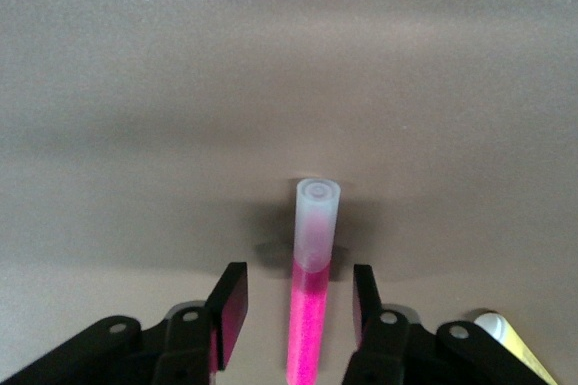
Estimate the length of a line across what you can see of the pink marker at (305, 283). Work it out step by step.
Real size ≈ 1.6 cm
Edge pixels: (291, 283), (328, 285)
Size in the image = sqrt((328 - 291)^2 + (285 - 283)^2) = 37 px
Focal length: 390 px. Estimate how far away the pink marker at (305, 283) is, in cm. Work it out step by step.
Distance from the camera = focal length * real size / size in the image = 390 * 1.6 / 37 = 16.9 cm
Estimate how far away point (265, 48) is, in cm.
12.0
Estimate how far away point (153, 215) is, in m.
0.157
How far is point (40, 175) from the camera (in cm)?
14.9
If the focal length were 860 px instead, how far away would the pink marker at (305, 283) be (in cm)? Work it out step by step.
Distance from the camera = focal length * real size / size in the image = 860 * 1.6 / 37 = 37.2 cm
